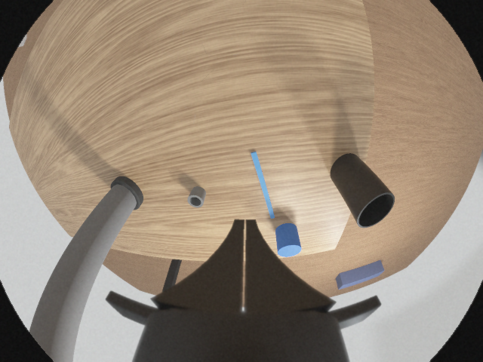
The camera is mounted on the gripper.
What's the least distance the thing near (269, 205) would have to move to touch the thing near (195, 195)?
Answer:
105 mm
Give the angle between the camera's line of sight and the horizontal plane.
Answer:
55°
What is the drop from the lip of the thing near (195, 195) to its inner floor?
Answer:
20 mm
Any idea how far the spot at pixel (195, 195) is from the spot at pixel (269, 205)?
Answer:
142 mm
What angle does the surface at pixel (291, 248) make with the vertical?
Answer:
88°
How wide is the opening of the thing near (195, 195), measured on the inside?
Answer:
22 mm
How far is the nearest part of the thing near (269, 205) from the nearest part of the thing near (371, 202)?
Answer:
123 mm
